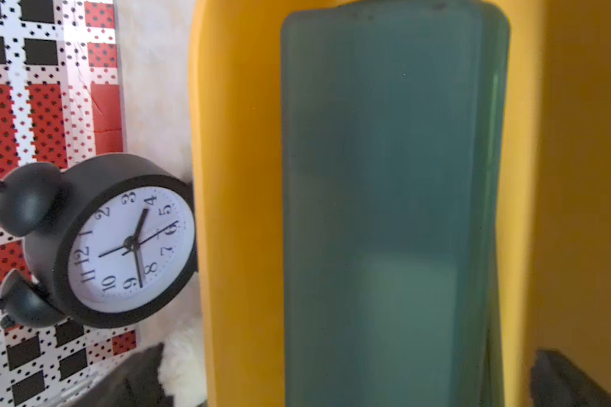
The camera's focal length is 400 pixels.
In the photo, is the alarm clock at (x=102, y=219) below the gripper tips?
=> no
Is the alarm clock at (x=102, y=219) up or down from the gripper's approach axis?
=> down
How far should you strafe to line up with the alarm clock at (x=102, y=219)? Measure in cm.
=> 13.0 centimeters to the left
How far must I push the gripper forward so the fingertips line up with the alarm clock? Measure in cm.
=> 11.3 centimeters
